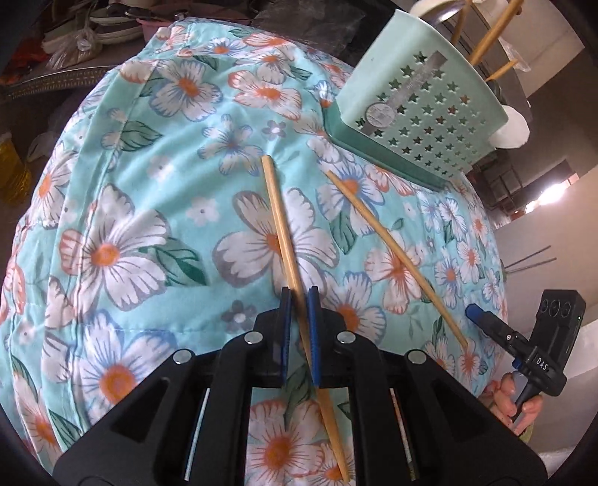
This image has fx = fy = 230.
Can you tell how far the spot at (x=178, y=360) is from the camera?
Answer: 0.064 m.
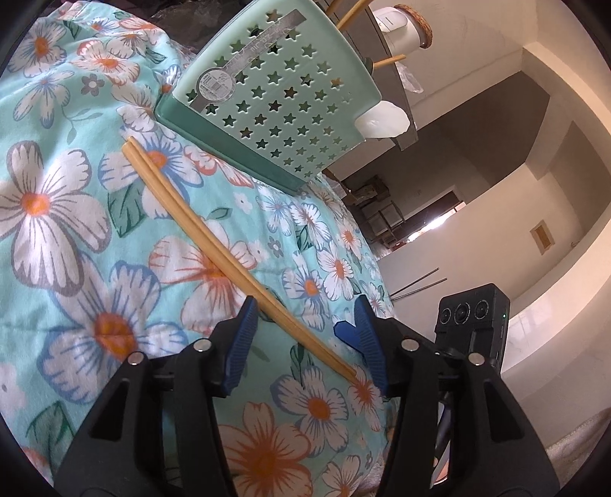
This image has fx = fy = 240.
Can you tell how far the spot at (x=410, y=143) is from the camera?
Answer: 0.615 m.
